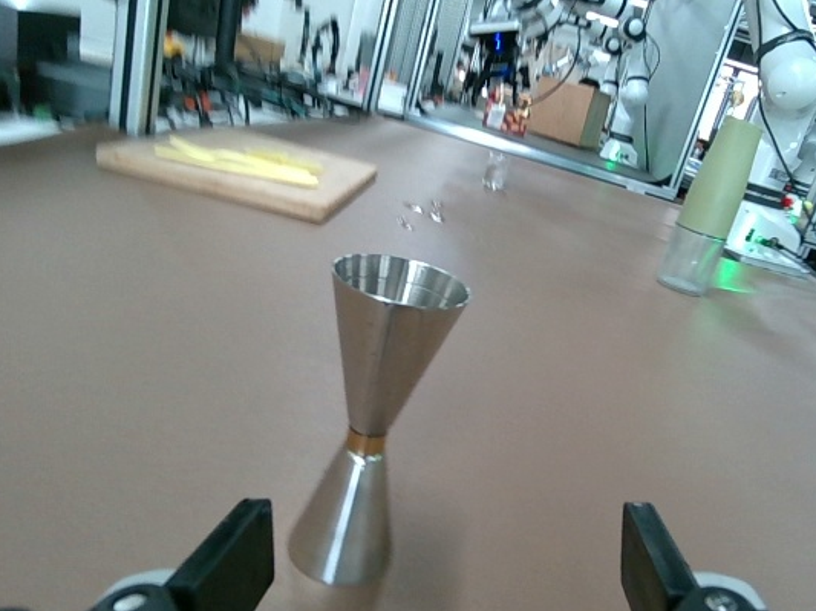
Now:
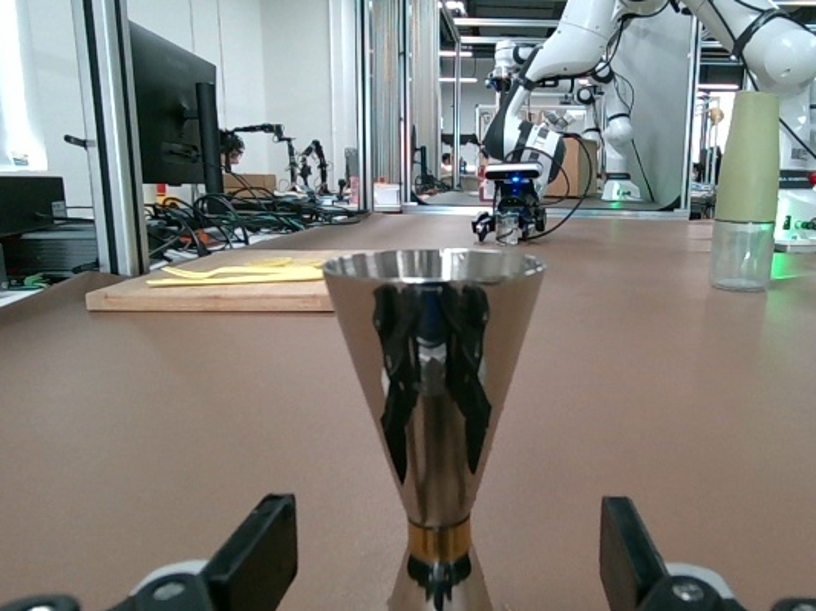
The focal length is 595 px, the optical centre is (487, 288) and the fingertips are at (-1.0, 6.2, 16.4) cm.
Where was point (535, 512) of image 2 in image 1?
[438, 436]
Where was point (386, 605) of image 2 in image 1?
[321, 473]
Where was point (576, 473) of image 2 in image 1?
[478, 416]
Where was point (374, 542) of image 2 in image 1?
[320, 431]
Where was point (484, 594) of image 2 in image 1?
[385, 481]
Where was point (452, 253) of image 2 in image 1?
[417, 265]
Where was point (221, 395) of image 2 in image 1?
[214, 283]
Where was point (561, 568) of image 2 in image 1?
[445, 478]
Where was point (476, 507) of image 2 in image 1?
[396, 424]
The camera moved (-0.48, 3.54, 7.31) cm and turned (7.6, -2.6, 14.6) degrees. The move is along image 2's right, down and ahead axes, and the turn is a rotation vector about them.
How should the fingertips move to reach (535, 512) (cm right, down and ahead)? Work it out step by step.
In image 1: (438, 436)
Lens distortion: small
Without the rotation = (438, 436) rotated by (-7.6, 2.6, -14.6) degrees = (514, 527)
Parallax in x = 514 - 535 = -21 px
Pixels from centre = 514 - 487 = 27 px
Depth = (focal length * move right - pixels from centre * move ahead) / parallax = (595 * (-0.48) - 27 * 7.31) / (-21) = (-285.6 - 197.37) / (-21) = -482.97 / (-21) = 23.0 cm
Right of the camera = (x - centre x) * depth / focal length = (535 - 487) * 23.0 / 595 = 1.9 cm
Down from the camera = (y - centre y) * depth / focal length = (512 - 288) * 23.0 / 595 = 8.7 cm
Offset = (right, down, depth) - fingertips = (1.9, 8.7, 23.0) - (-1.0, 6.2, 16.4) = (2.9, 2.5, 6.6) cm
If I closed now, would that point be between the fingertips? no
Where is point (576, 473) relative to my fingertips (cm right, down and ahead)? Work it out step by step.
In image 1: (478, 416)
Lens distortion: small
Without the rotation = (478, 416) rotated by (-7.6, 2.6, -14.6) degrees = (549, 495)
Parallax in x = 549 - 576 = -27 px
Pixels from centre = 549 - 487 = 62 px
Depth = (focal length * move right - pixels from centre * move ahead) / parallax = (595 * (-0.48) - 62 * 7.31) / (-27) = (-285.6 - 453.22) / (-27) = -738.82 / (-27) = 27.4 cm
Right of the camera = (x - centre x) * depth / focal length = (576 - 487) * 27.4 / 595 = 4.1 cm
Down from the camera = (y - centre y) * depth / focal length = (473 - 288) * 27.4 / 595 = 8.5 cm
Offset = (right, down, depth) - fingertips = (4.1, 8.5, 27.4) - (-1.0, 6.2, 16.4) = (5.1, 2.3, 11.0) cm
If I closed now, would that point be between the fingertips? no
